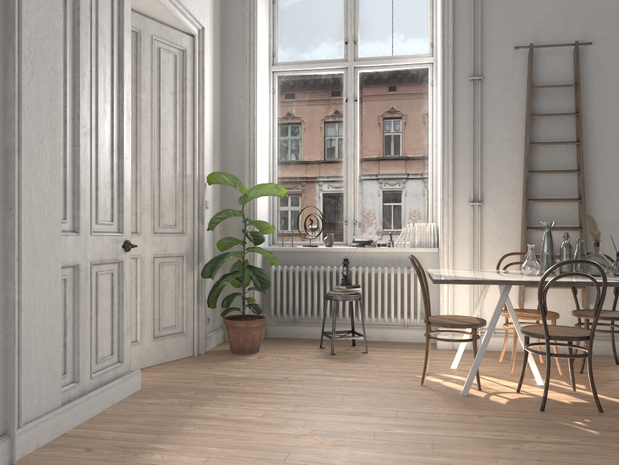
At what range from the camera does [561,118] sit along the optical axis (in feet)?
15.9

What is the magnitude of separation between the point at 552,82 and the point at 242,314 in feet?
12.0

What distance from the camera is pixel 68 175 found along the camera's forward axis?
9.87 ft

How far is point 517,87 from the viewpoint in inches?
194

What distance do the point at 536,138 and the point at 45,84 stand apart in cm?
405

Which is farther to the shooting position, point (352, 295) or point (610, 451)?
point (352, 295)

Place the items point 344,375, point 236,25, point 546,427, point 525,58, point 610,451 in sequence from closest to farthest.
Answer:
point 610,451 < point 546,427 < point 344,375 < point 525,58 < point 236,25

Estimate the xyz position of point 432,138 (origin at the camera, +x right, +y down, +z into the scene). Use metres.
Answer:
(1.27, -1.02, 5.54)

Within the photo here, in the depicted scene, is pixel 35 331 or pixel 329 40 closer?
pixel 35 331

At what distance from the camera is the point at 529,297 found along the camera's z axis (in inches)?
193

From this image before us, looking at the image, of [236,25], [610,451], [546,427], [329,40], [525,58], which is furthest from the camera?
[329,40]

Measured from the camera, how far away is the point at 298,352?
15.9 feet

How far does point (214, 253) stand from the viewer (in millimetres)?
5201

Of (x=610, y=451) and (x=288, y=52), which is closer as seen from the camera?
(x=610, y=451)

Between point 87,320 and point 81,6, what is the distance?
182 centimetres

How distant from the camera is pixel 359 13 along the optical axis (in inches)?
224

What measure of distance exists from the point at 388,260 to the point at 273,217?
1342mm

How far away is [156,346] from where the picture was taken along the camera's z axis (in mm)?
4371

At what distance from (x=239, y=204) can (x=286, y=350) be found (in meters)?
1.52

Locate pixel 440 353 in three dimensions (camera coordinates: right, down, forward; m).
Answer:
(1.18, 1.05, 4.81)

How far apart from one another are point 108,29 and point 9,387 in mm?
2225

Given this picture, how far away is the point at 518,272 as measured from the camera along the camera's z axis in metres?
4.05

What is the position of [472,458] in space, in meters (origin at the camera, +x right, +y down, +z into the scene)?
(0.77, 1.05, 2.54)
